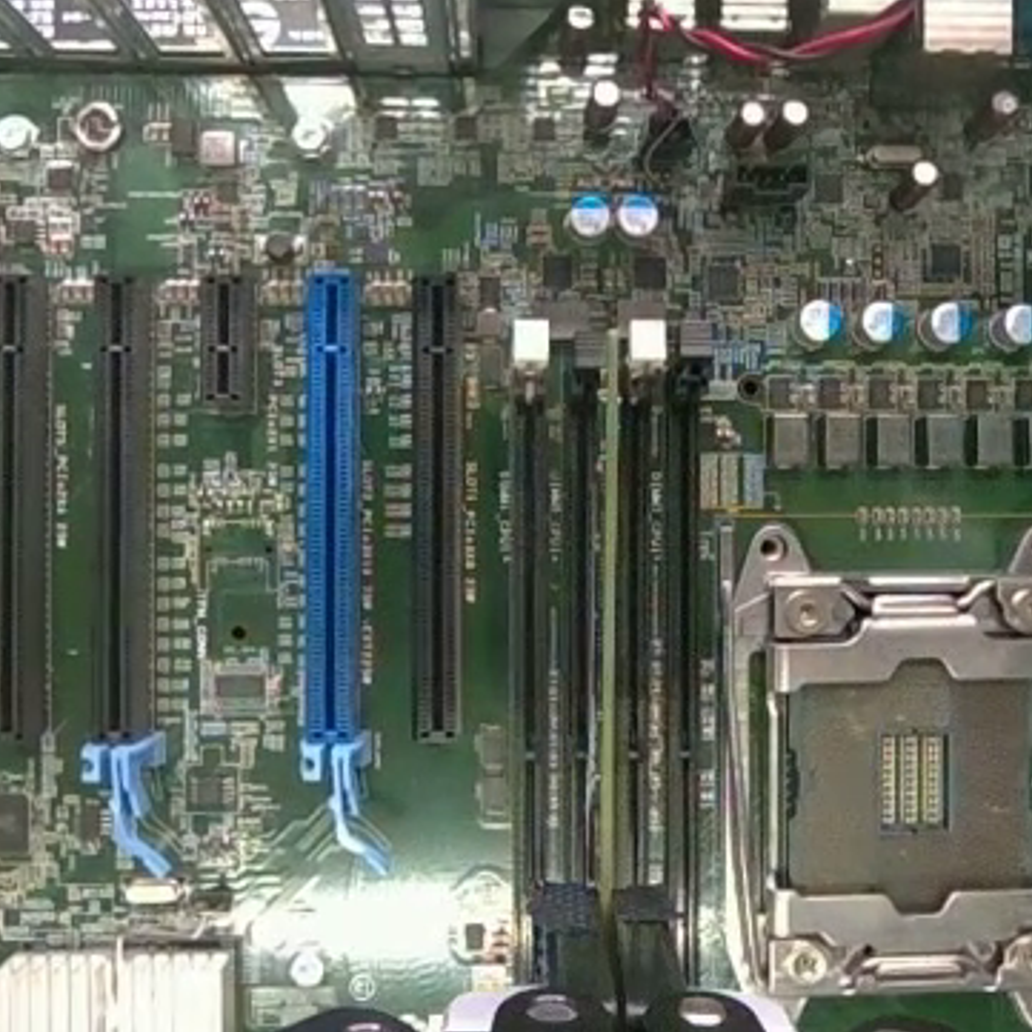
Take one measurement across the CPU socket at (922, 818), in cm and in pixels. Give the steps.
Real size ≈ 8.3 cm
Opposite edges: (921, 989), (925, 574)
Size in the image = √((925 − 921)² + (989 − 574)²) = 415 px
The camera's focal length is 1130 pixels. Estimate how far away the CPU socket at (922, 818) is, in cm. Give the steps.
Distance from the camera = focal length × real size / size in the image = 1130 × 8.3 / 415 = 22.6 cm
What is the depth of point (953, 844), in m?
0.227
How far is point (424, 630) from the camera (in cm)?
22.4
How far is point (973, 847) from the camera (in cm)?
22.8
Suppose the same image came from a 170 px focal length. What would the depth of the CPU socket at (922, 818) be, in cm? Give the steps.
Distance from the camera = focal length × real size / size in the image = 170 × 8.3 / 415 = 3.4 cm
